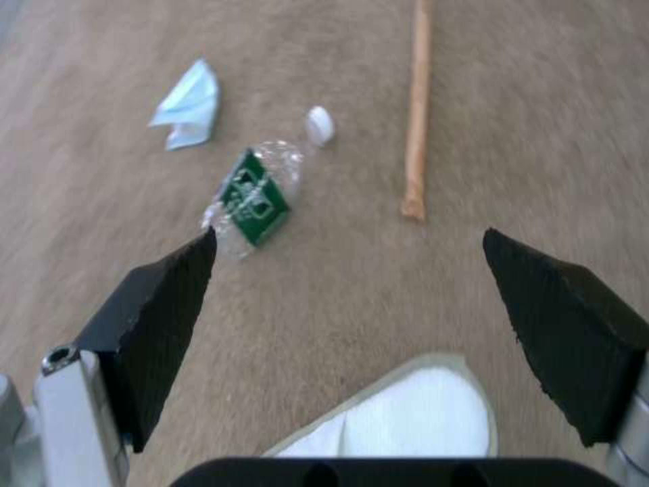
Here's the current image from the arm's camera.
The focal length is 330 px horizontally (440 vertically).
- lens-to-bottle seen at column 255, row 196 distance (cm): 36
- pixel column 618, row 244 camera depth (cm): 28
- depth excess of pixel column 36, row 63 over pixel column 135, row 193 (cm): 23
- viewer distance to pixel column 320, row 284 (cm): 35
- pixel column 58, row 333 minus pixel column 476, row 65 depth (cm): 7
